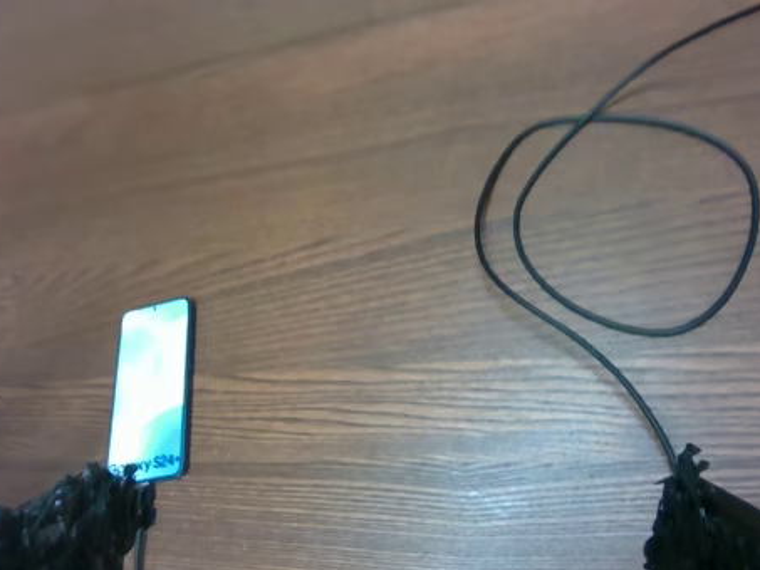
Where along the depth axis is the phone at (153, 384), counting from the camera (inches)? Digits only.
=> 18.4
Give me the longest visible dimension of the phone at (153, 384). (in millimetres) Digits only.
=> 155
